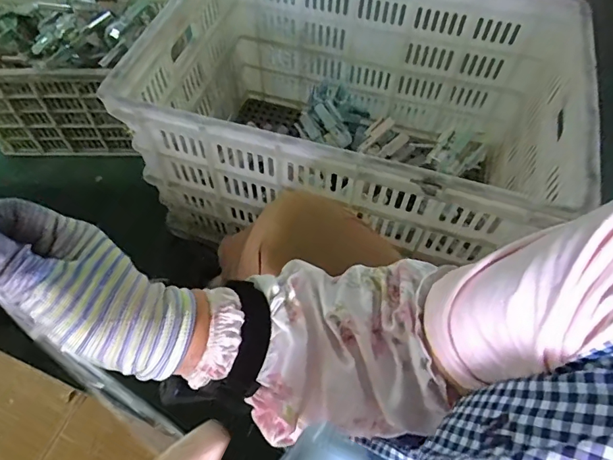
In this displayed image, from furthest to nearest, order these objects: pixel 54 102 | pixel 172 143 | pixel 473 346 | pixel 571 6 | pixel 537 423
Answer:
1. pixel 54 102
2. pixel 571 6
3. pixel 172 143
4. pixel 473 346
5. pixel 537 423

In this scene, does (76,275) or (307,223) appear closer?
(76,275)

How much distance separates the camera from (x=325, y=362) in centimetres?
31.1

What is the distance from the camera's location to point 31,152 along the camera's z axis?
1039 millimetres

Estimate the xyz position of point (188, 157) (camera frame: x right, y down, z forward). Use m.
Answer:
(-0.190, -0.118, 0.695)

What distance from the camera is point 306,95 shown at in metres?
1.069

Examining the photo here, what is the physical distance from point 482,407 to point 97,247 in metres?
0.251

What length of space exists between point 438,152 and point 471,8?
27.9 centimetres

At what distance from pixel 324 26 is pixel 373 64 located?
0.135 metres

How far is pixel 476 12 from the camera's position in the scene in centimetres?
77.4

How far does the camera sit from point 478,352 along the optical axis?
0.288 meters

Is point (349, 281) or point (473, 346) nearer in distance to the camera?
point (473, 346)

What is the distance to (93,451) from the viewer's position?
0.485 metres

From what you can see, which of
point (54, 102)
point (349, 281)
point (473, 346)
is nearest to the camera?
point (473, 346)

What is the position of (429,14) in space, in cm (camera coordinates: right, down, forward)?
(23.0, -40.4, 81.7)

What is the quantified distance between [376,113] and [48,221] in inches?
35.41

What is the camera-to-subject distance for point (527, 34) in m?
0.799

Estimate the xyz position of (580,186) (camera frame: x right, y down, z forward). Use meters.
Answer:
(0.319, -0.053, 0.533)

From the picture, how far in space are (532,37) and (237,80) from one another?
637 mm

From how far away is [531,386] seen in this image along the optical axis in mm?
246

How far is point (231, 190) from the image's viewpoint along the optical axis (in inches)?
28.99

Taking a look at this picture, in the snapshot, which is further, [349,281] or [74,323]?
[349,281]

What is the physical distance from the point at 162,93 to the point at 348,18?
1.326 feet
